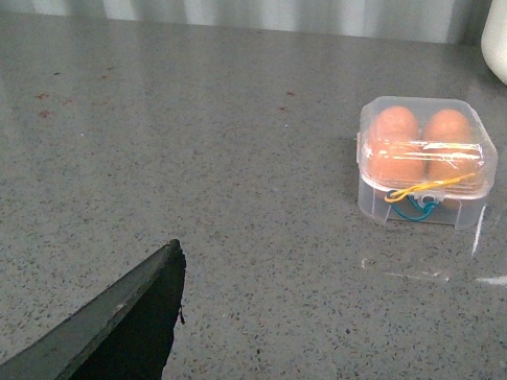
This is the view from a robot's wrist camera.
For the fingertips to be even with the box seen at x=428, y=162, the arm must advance 18.1 centimetres.
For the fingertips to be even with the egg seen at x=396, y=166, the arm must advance 18.0 centimetres.
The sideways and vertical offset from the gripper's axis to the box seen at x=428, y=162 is 7.0 centimetres right and 7.5 centimetres down.
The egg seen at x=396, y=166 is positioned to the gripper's right.
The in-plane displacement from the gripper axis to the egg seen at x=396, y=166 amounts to 4.8 centimetres right and 7.8 centimetres down.
